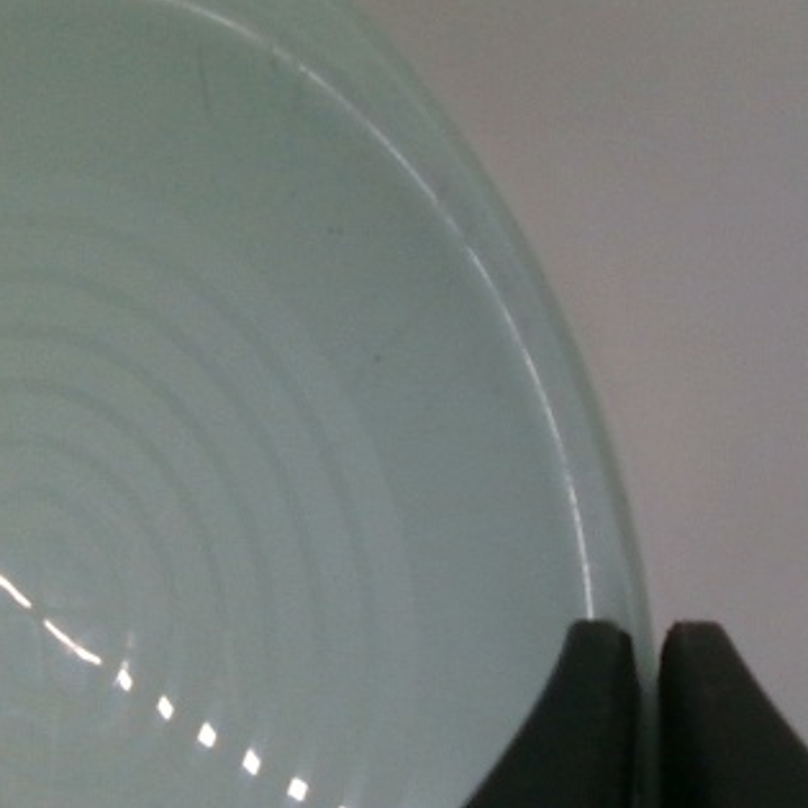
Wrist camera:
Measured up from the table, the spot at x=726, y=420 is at 0.000 metres.
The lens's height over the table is 0.172 metres.
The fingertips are 0.055 metres off the table.
